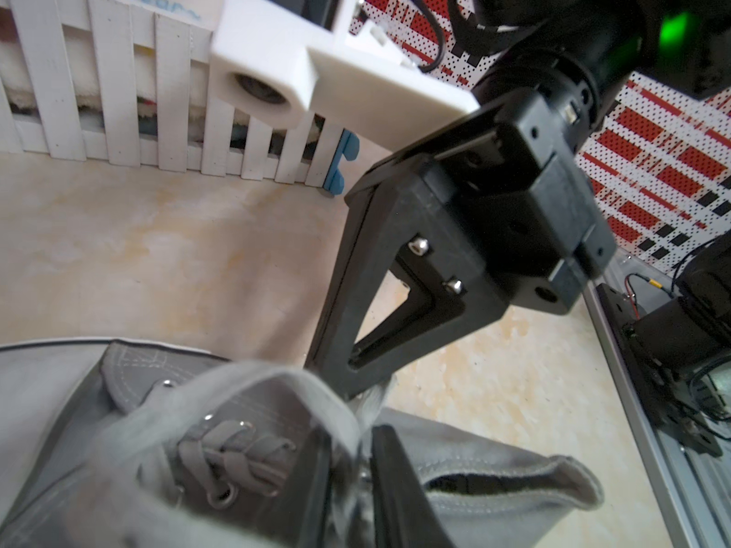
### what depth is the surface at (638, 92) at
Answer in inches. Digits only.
19.1

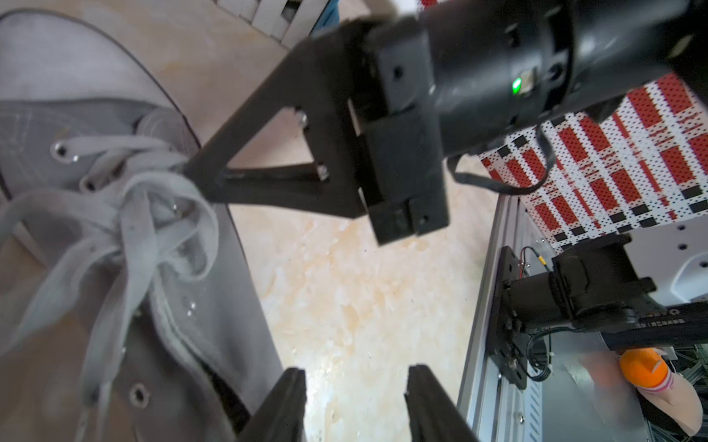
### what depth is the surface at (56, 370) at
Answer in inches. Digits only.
4.5

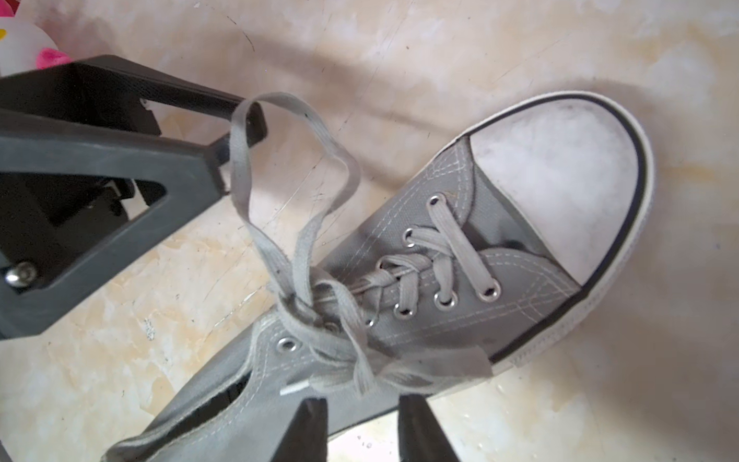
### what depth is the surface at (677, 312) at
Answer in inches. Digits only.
5.9

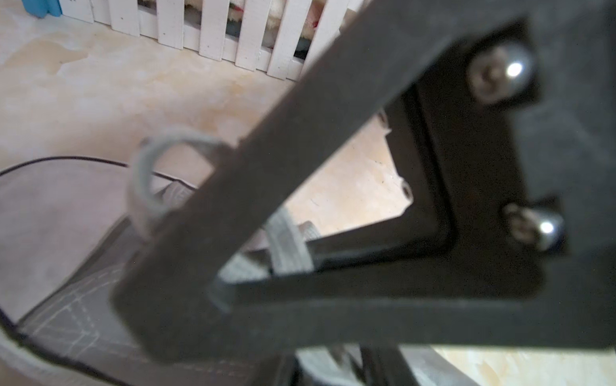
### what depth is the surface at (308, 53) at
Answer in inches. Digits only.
10.0

